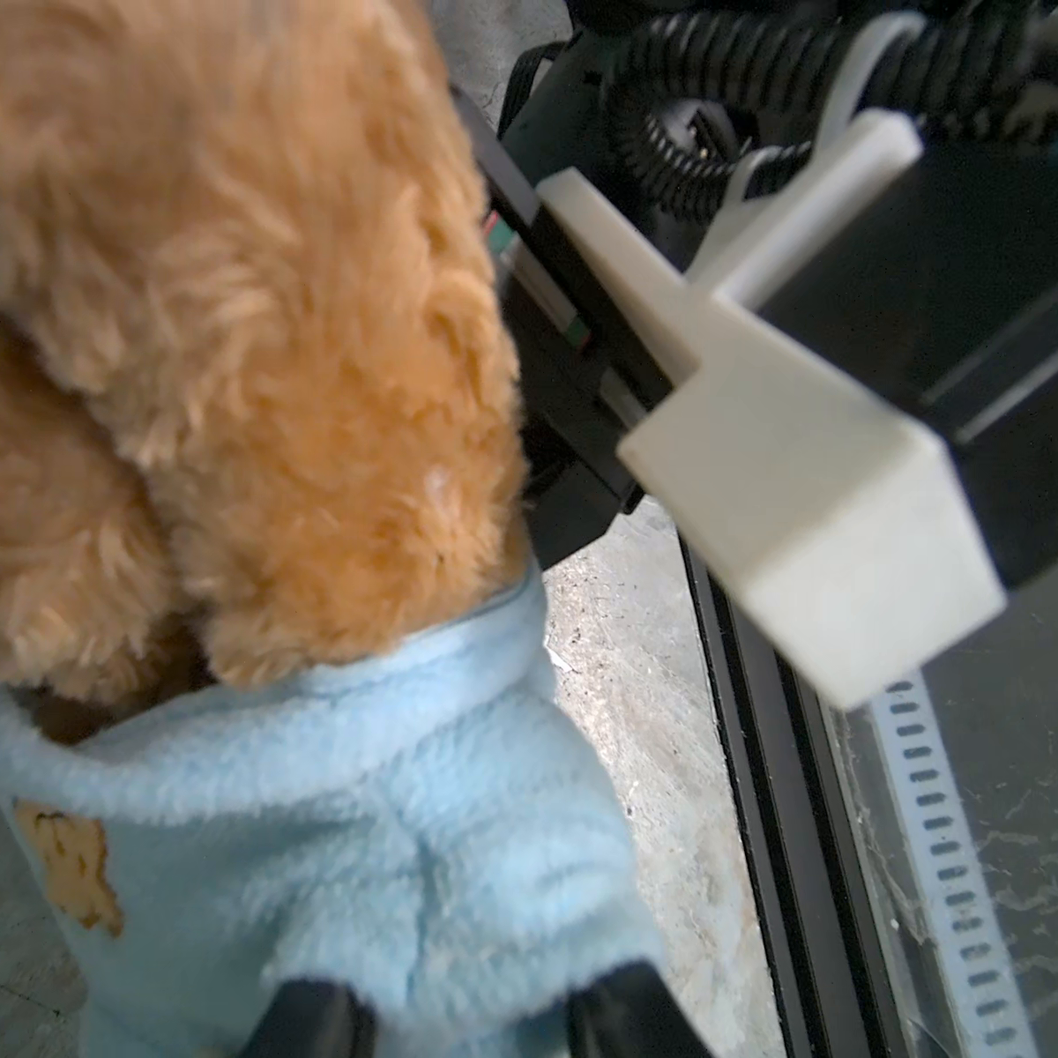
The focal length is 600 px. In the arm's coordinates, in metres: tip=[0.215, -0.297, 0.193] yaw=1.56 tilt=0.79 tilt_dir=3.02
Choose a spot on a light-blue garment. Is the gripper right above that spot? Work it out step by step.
Light-blue garment: at (363, 824)
Going straight down, the gripper lands at: (466, 888)
Offset right in the image: about -0.016 m
Offset up in the image: about 0.011 m
Image right, in the arm's axes = (cos(yaw), sin(yaw)) = (cos(1.56), sin(1.56)) = (0.011, 1.000)
Image up, in the arm's axes = (-sin(yaw), cos(yaw)) = (-1.000, 0.011)
Move = offset right * image right + offset up * image up = -0.016 * (0.011, 1.000) + 0.011 * (-1.000, 0.011) = (-0.011, -0.016) m
Target = tip + move = (0.215, -0.297) + (-0.011, -0.016) = (0.204, -0.313) m
Length of the move = sqrt((-0.011)^2 + (-0.016)^2) = 0.019 m
Lined up (within 0.02 m)? 0.019 < 0.02, so yes
